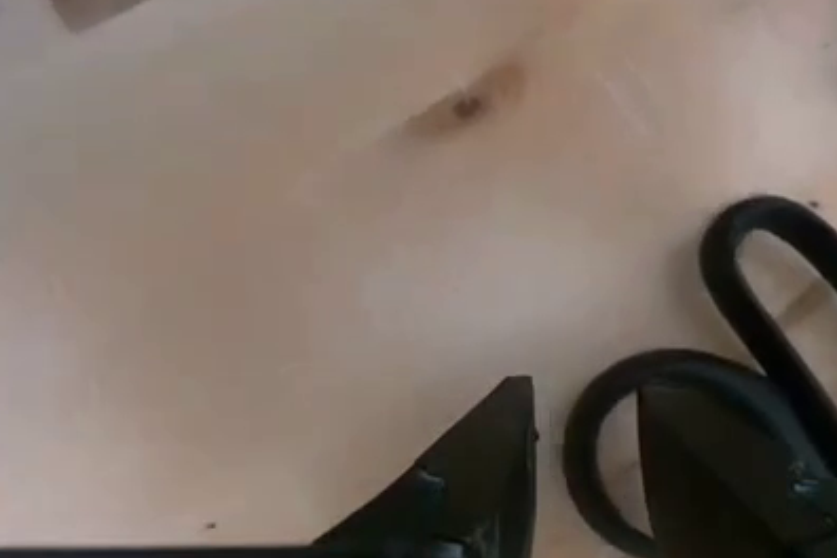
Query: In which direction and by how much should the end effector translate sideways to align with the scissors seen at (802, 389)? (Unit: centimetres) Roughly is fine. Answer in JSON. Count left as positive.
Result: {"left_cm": -4}
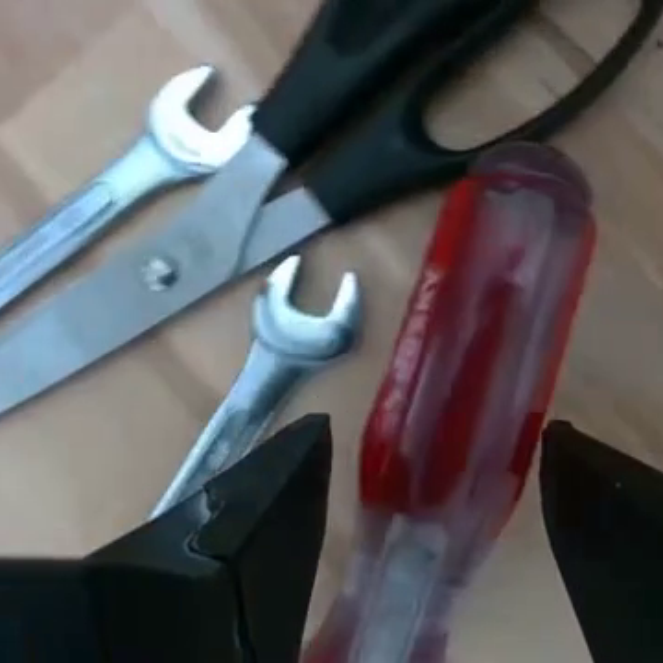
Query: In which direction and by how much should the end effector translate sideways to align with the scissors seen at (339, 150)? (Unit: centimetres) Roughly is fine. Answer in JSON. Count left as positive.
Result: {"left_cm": 2}
